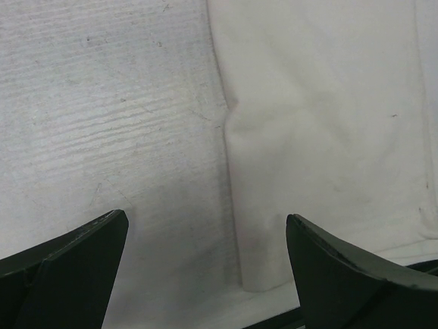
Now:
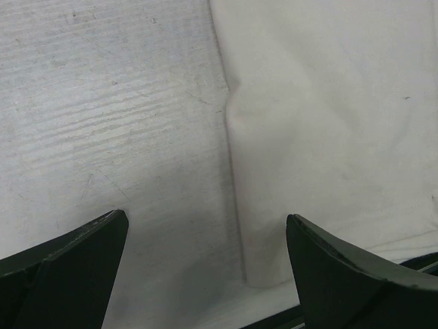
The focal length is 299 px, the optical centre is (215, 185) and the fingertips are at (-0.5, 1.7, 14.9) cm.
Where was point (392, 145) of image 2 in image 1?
[380, 160]
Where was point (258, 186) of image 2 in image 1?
[254, 196]
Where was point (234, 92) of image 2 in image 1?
[232, 109]
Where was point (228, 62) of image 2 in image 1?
[227, 82]
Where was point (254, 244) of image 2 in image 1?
[250, 249]
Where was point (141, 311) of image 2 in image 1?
[142, 312]
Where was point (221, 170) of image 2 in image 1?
[219, 181]
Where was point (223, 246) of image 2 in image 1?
[220, 252]
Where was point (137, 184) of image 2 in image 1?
[141, 193]
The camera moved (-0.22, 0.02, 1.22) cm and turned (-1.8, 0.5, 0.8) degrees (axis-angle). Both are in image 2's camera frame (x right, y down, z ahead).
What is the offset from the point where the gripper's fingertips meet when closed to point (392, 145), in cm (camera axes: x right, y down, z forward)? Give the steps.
Same point in image 1: (380, 160)
Lens distortion: small
Without the rotation = (380, 160) rotated by (1.8, -0.5, -0.8) degrees = (377, 148)
Shift in x = 377 - 392 = -15 px
Pixels from centre = 377 - 215 = 162 px
Depth = (focal length * move right - pixels from centre * move ahead) / shift = (299 * (-0.22) - 162 * 1.22) / (-15) = (-65.78 - 197.64) / (-15) = -263.42 / (-15) = 17.6 cm
Right of the camera = (x - centre x) * depth / focal length = (392 - 215) * 17.6 / 299 = 10.4 cm
Down from the camera = (y - centre y) * depth / focal length = (145 - 185) * 17.6 / 299 = -2.4 cm
From the fingertips = (right, down, depth) - fingertips = (10.4, -2.4, 17.6) - (-0.5, 1.7, 14.9) = (10.9, -4.1, 2.7) cm
Between the fingers? no
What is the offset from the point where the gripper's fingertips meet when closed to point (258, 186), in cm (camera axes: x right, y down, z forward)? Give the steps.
Same point in image 1: (254, 196)
Lens distortion: small
Without the rotation = (254, 196) rotated by (1.8, -0.5, -0.8) degrees = (251, 186)
Shift in x = 251 - 258 = -7 px, too small to triangulate
Depth by eye ~ 16.2 cm
Right of the camera = (x - centre x) * depth / focal length = (258 - 215) * 16.2 / 299 = 2.3 cm
Down from the camera = (y - centre y) * depth / focal length = (186 - 185) * 16.2 / 299 = 0.1 cm
From the fingertips = (right, down, depth) - fingertips = (2.3, 0.1, 16.2) - (-0.5, 1.7, 14.9) = (2.8, -1.6, 1.3) cm
Between the fingers? no
